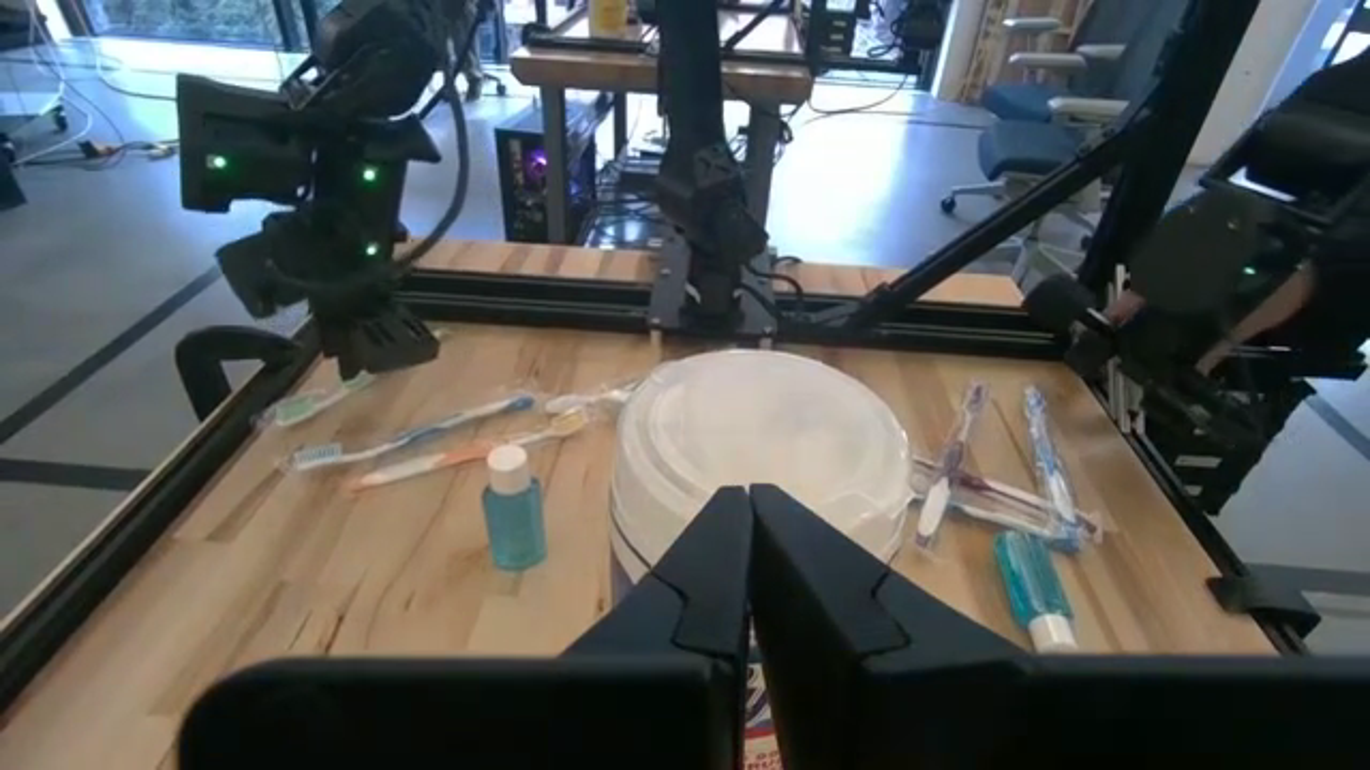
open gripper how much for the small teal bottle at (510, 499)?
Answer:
3.3 centimetres
